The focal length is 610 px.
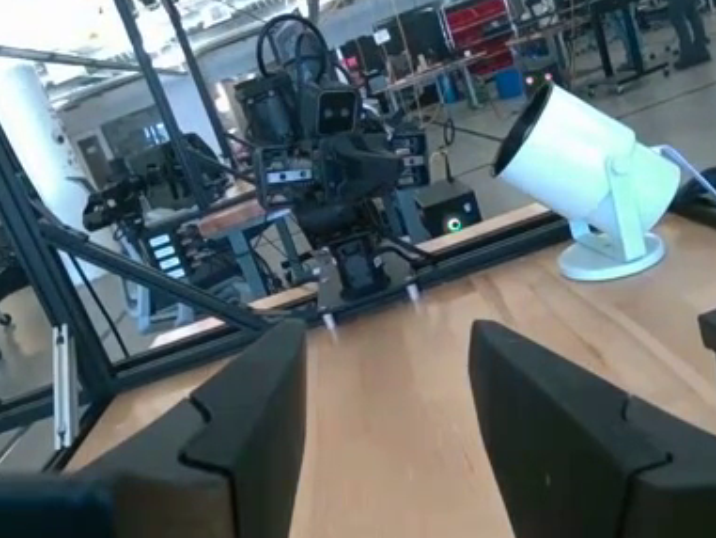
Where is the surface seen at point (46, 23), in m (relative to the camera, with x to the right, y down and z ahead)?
(-2.354, -1.849, 4.426)

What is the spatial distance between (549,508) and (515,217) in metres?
0.812

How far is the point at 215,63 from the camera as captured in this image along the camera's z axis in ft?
15.602

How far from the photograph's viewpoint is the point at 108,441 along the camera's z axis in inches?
25.83

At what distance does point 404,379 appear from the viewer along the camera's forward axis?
1.832ft

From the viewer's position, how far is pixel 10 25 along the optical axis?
4.325 m

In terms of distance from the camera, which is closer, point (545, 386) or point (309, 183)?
point (545, 386)

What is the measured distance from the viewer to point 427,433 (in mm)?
468

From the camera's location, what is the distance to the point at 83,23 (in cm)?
453.4

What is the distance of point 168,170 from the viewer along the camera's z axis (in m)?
2.486

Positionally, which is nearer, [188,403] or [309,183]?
[188,403]

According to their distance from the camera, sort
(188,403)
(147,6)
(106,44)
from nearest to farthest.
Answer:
(188,403) < (147,6) < (106,44)

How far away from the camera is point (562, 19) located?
4975mm

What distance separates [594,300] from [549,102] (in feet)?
0.617

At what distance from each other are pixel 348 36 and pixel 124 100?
187.4 centimetres

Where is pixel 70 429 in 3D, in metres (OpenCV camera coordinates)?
(-0.326, 0.182, 0.686)

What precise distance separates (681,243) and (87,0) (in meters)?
4.985

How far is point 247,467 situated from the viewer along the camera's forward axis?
2.49 inches

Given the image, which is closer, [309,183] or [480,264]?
[309,183]

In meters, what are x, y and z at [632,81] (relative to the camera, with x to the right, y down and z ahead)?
(2.328, -1.589, 5.153)

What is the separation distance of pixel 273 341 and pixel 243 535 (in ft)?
0.116

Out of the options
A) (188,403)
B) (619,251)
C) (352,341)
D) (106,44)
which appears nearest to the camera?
(188,403)

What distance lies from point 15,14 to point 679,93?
4.988m
